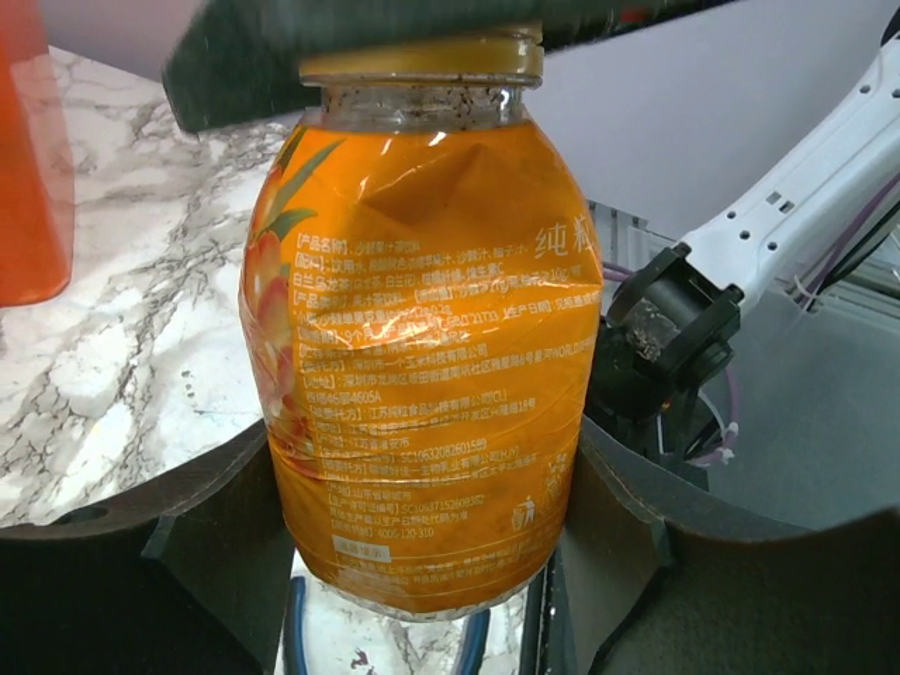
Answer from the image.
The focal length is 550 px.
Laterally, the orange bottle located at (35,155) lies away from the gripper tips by 262 millimetres left.
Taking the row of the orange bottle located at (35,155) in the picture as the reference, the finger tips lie below it.
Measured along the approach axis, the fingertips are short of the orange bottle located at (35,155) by 237 millimetres.
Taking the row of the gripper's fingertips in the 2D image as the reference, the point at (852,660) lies below it.
